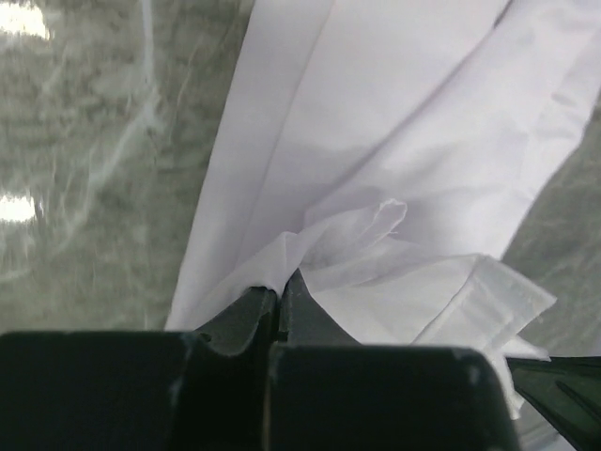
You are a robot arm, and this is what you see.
Query: Compare the depth of the spot at (449, 78) and the spot at (459, 317). Which is farther?
Result: spot at (459, 317)
Query: whats closer to the camera the spot at (147, 246) or the spot at (298, 301)
Result: spot at (298, 301)
Query: What depth does the camera see the spot at (267, 183) at (inches)? Just the number.
Result: 7.7
Query: Compute the norm of the vector from the spot at (459, 317) to the spot at (463, 303). Use inches. Just the number.
Result: 0.4
Query: Tell me the distance between the camera and the spot at (356, 327). Use inches. Just the number.
Result: 9.3
Query: Need depth of the spot at (463, 303) from the camera. Use inches. Just the number.
Result: 10.4
